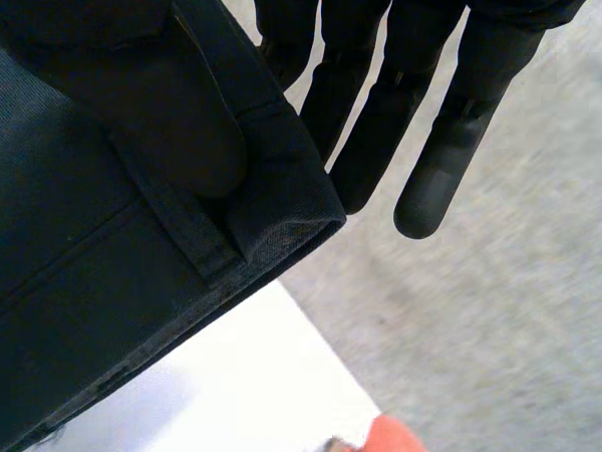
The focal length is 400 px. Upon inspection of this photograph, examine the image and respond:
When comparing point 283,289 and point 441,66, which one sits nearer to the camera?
point 441,66

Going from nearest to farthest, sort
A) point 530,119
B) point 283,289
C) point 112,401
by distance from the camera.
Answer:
point 112,401 < point 530,119 < point 283,289

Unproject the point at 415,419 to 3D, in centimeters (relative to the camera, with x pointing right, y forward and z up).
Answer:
(19.6, 67.4, -33.0)

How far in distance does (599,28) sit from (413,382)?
579 millimetres

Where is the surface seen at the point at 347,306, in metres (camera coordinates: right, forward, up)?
(0.081, 0.685, -0.139)

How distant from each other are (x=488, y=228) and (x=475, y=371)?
0.757ft

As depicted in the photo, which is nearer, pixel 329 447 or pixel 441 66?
pixel 329 447

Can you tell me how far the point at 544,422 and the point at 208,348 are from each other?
20.83 inches

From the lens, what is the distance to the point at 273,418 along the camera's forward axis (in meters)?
0.47

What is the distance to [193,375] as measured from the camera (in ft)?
1.39

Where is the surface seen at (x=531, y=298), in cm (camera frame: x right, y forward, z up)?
(34.4, 59.0, -10.9)

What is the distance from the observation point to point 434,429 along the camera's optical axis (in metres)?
0.67

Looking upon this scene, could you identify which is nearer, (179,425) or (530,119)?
(179,425)

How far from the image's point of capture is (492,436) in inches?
25.06

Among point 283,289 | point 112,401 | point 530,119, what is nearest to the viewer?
point 112,401

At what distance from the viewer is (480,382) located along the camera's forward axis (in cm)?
63.1

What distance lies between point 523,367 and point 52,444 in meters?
0.62

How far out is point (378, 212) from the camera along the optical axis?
64.5 centimetres

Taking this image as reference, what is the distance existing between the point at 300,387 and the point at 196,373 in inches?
7.31

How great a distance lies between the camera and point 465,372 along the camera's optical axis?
2.088ft

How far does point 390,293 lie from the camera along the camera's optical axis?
2.158ft

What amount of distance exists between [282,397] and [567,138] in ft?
1.72

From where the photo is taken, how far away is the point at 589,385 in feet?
1.91
